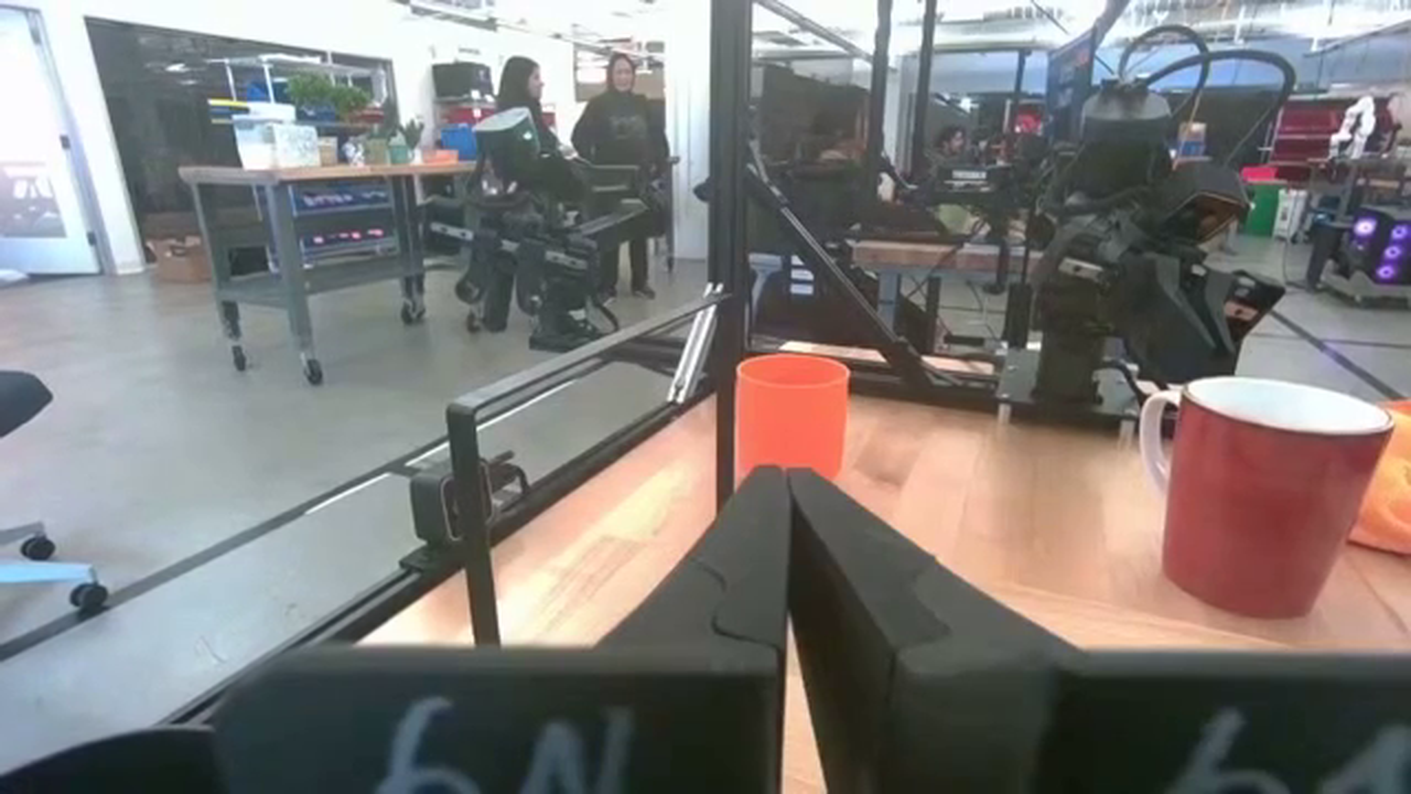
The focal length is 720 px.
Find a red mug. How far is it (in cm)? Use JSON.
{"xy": [1262, 477], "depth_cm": 37.6}
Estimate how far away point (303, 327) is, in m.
3.74
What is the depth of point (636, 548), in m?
0.49
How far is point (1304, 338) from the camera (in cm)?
420.4
